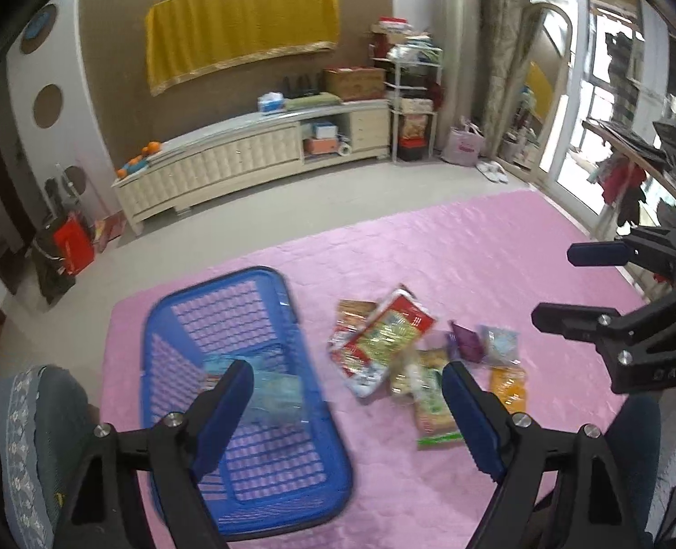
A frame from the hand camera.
> please estimate depth for pixel [401, 513]
About 213 mm.
> Between the purple packet located at [466, 342] and the cluttered shelf rack located at [413, 102], what's closest to the camera?
The purple packet.
> Need depth of the pale blue packet located at [274, 395] from the camera.
About 275 mm.
> In this image, which is closer: the green biscuit pack located at [431, 409] or the cream TV cabinet located at [250, 151]?
The green biscuit pack.
